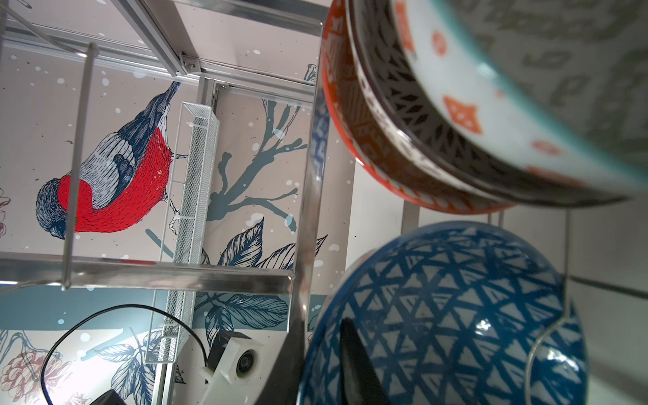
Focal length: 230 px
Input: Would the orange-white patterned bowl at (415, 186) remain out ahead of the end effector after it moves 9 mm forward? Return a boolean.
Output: true
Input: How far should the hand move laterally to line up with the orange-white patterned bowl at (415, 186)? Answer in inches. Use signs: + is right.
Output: +1.5
